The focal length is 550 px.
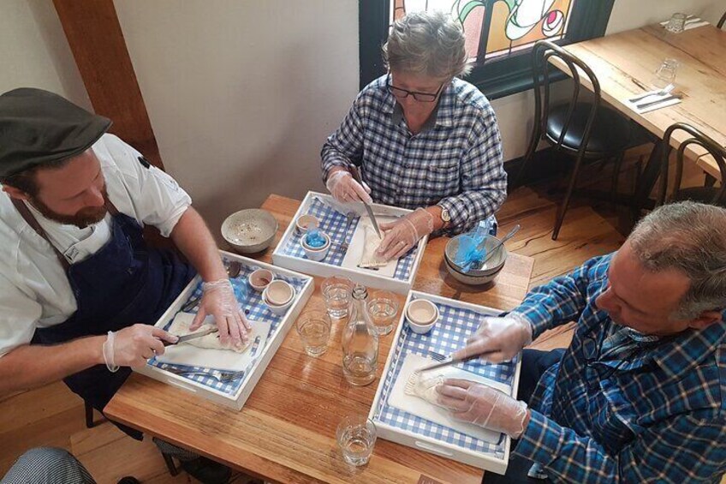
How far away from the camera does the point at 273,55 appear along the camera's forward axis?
2330mm

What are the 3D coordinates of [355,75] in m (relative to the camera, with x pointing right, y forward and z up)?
(-0.03, 2.58, 0.78)

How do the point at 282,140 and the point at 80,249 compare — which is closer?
the point at 80,249

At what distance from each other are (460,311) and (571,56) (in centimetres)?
163

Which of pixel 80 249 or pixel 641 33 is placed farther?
pixel 641 33

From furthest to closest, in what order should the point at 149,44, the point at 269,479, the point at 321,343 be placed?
the point at 149,44 → the point at 321,343 → the point at 269,479

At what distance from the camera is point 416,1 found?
102 inches

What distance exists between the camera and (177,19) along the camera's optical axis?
2055 mm

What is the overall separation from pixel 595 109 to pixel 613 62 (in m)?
0.41

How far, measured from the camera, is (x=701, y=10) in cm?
332

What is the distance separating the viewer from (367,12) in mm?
2379

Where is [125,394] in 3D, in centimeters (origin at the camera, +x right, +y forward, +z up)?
(-64, 148, -41)

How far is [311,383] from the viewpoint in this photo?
149cm

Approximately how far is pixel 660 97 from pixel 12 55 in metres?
2.75

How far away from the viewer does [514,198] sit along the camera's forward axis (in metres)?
3.50

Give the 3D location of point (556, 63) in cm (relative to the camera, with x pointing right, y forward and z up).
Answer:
(101, 287, 93)

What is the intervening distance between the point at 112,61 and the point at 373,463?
166 centimetres

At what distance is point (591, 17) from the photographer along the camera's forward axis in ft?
10.0

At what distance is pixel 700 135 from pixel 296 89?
1.74 meters

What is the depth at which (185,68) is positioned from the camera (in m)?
2.20

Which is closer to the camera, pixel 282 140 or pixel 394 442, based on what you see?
pixel 394 442

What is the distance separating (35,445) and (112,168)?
4.77ft

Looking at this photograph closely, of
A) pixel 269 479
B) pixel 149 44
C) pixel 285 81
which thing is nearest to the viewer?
pixel 269 479
